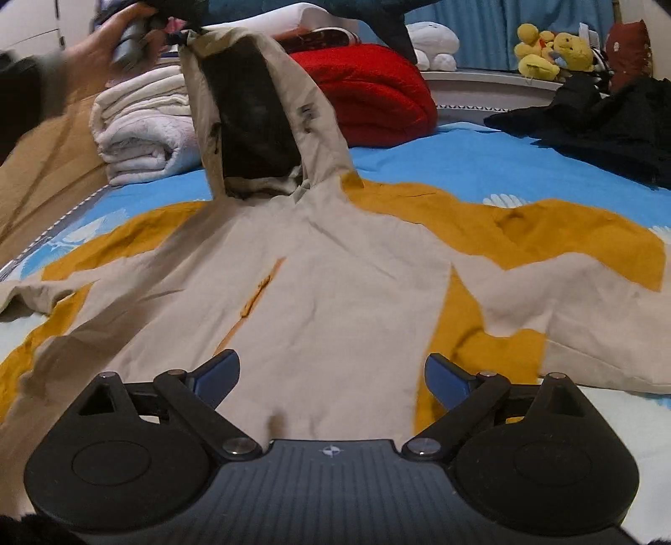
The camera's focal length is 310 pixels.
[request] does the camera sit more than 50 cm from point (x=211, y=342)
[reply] no
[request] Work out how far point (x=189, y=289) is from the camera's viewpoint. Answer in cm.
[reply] Measured from the camera, point (x=189, y=289) is 29.7 cm away.
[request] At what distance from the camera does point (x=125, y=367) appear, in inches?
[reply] The camera sees point (x=125, y=367) at a depth of 9.1 in.
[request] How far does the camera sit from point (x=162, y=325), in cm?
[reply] Seen from the camera, point (x=162, y=325) lies at a depth of 26.5 cm.
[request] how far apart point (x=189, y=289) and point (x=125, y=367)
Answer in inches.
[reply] In the real scene, point (x=189, y=289) and point (x=125, y=367) are separated by 4.1 in, point to point.
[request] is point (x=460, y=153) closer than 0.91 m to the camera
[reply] yes
